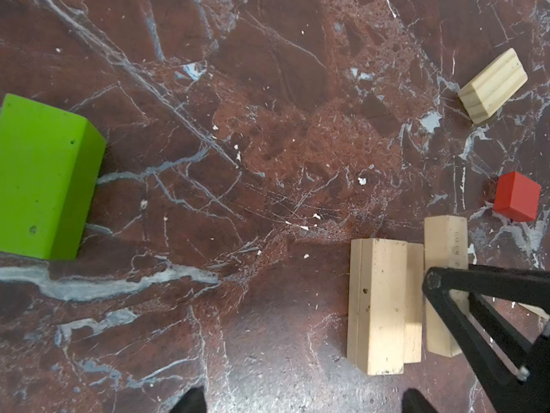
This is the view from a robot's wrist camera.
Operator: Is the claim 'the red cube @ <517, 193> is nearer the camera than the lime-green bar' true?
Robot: No
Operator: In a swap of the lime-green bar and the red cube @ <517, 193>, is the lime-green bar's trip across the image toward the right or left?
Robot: Right
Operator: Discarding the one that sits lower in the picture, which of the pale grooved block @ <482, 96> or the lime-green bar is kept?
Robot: The pale grooved block
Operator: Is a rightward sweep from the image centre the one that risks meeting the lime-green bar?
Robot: No
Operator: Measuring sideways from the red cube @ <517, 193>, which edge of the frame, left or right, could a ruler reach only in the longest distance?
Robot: Left
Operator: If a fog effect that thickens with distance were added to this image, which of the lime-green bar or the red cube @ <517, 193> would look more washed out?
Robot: The red cube
